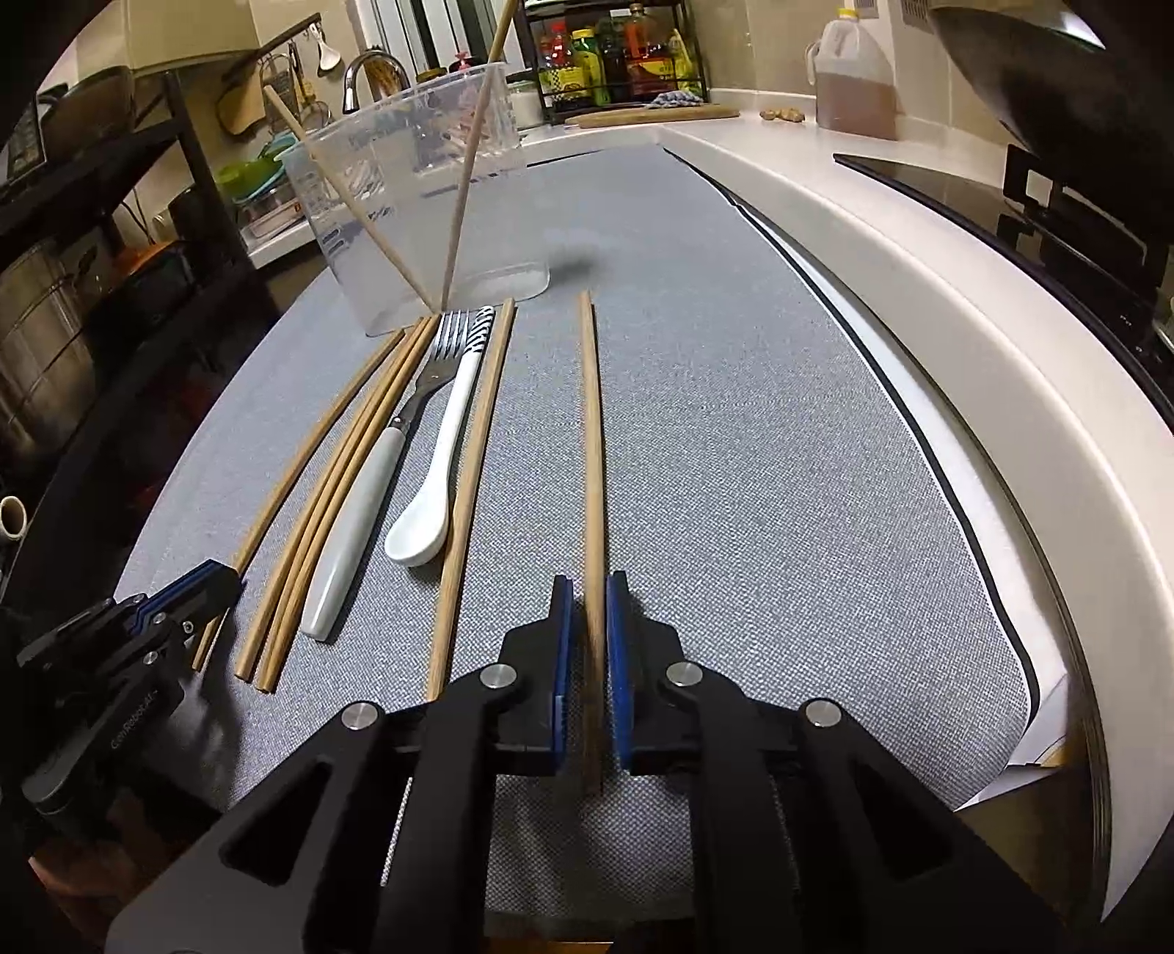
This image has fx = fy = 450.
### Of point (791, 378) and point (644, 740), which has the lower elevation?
point (791, 378)

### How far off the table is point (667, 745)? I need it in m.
0.042 metres

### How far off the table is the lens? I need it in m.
0.122 metres

